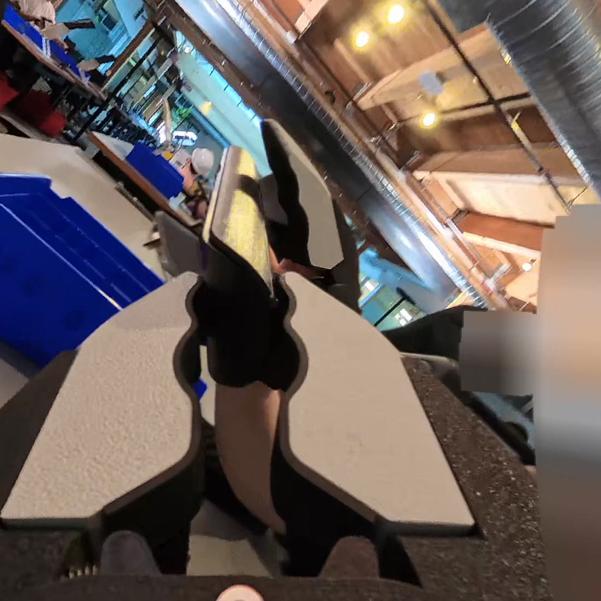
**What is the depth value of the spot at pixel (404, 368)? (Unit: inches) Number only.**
3.8

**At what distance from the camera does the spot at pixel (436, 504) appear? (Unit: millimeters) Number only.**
69

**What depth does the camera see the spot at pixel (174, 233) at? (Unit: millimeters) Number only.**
199

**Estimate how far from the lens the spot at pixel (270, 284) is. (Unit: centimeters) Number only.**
12.3

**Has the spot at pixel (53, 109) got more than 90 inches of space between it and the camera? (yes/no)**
Yes.

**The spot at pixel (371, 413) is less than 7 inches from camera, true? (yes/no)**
Yes.

